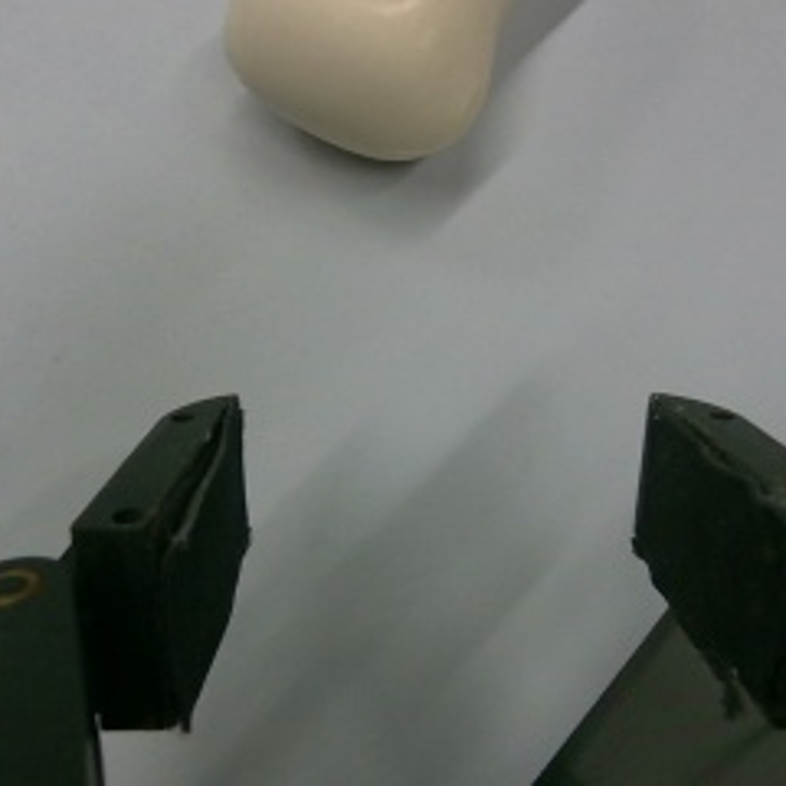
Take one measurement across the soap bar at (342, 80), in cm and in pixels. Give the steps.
Physical size ≈ 4.5 cm
Edges: (243, 80), (489, 80)
Size in the image = 489 - 243 = 246 px
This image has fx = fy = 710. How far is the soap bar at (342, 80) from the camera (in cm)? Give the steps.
Distance from the camera = focal length * physical size / size in the image = 710 * 4.5 / 246 = 13.0 cm
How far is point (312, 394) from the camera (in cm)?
13.4
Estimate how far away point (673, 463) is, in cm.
8.8
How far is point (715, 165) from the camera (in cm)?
14.8
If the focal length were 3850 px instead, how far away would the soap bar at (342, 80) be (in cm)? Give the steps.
Distance from the camera = focal length * physical size / size in the image = 3850 * 4.5 / 246 = 70.4 cm
